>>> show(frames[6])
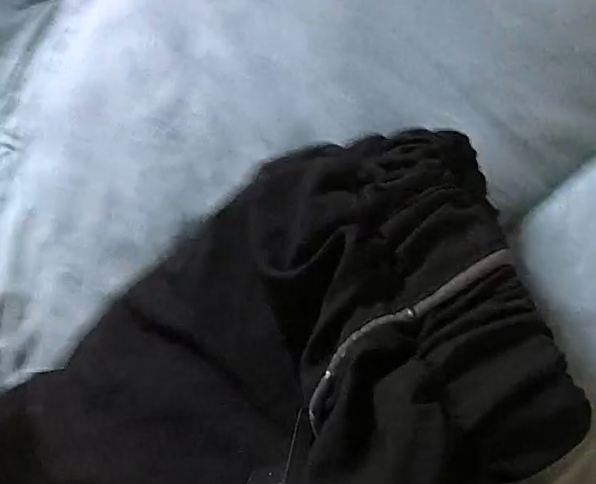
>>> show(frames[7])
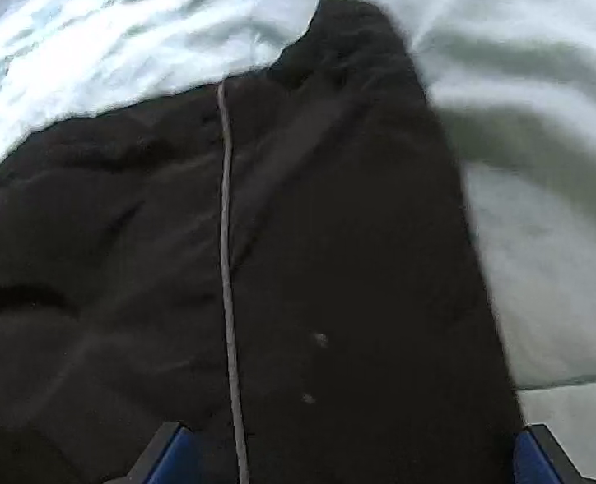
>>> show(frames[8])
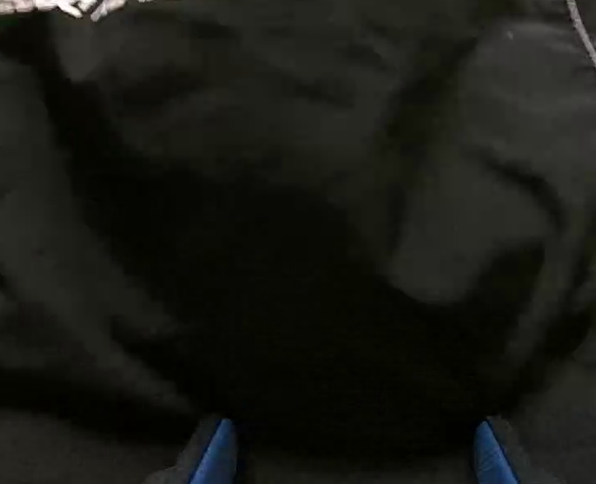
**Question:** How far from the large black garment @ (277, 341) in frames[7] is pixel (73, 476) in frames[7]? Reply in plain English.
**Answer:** Estimated: 8.5 centimetres.

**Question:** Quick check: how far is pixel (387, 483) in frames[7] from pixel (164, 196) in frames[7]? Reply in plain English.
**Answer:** roughly 13.6 centimetres

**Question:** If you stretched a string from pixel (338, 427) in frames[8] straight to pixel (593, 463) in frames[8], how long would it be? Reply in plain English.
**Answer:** Somewhere around 6.5 centimetres.

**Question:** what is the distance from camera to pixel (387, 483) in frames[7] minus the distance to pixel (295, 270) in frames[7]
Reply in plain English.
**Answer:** Something like -3.5 centimetres.

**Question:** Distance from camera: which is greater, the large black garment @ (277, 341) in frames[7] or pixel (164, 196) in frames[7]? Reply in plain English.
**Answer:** Probably pixel (164, 196) in frames[7].

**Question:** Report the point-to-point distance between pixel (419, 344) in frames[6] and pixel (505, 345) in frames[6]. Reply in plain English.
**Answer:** My estimate is 1.7 centimetres.

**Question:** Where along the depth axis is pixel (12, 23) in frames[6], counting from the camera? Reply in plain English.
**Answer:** Maybe 45.3 centimetres.

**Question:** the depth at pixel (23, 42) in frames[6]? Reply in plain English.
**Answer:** 43.4 centimetres.

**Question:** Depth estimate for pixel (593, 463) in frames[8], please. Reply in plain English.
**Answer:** Pixel (593, 463) in frames[8] sits about 9.9 centimetres away.

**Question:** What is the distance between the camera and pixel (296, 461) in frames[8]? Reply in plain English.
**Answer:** Roughly 10.9 centimetres.

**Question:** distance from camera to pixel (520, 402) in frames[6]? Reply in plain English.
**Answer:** 8.1 centimetres from the camera.

